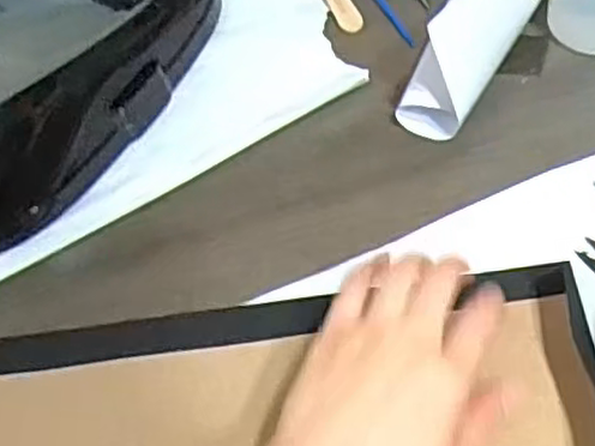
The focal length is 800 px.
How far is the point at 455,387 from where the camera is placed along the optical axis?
35.5 centimetres

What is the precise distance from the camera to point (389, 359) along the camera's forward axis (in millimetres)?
362

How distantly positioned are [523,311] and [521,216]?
7.9cm

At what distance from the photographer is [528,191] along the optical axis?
19.93 inches

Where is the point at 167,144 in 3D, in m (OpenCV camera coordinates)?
(-0.092, -0.056, 0.585)

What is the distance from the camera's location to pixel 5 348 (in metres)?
0.506

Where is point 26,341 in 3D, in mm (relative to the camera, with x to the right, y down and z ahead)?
(-160, 70, 508)

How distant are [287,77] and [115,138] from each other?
133mm

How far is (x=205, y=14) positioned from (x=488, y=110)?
24.7 cm

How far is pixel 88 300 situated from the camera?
53.0 cm

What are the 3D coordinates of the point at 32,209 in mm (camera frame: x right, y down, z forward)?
(-179, -10, 576)

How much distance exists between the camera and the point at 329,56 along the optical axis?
0.615 m

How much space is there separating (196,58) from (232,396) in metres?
0.290

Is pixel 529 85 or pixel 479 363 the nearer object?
pixel 479 363

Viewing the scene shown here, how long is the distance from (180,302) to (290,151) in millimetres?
134

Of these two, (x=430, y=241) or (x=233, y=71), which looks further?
(x=233, y=71)

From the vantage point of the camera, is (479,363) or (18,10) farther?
(18,10)

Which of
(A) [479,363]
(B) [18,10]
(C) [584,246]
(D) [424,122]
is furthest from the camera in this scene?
(B) [18,10]

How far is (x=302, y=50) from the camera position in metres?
0.622

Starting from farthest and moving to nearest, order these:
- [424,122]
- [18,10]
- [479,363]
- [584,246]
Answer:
[18,10]
[424,122]
[584,246]
[479,363]

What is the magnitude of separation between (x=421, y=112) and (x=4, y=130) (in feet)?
0.908

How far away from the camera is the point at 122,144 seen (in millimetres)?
584

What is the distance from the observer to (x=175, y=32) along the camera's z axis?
2.102 feet
